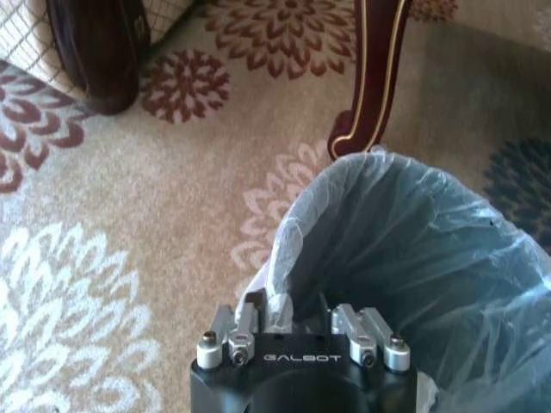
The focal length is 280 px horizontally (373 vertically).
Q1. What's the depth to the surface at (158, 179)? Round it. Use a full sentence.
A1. From the viewpoint of this photo, the surface at (158, 179) is 58 cm away.

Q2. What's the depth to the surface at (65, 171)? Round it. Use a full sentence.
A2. From the viewpoint of this photo, the surface at (65, 171) is 57 cm away.

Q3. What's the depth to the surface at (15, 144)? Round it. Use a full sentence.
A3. From the viewpoint of this photo, the surface at (15, 144) is 59 cm away.

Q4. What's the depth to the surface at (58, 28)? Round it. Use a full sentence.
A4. From the viewpoint of this photo, the surface at (58, 28) is 53 cm away.

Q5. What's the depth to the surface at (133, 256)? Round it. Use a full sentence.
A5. From the viewpoint of this photo, the surface at (133, 256) is 50 cm away.

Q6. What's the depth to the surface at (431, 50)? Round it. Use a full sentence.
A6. From the viewpoint of this photo, the surface at (431, 50) is 96 cm away.

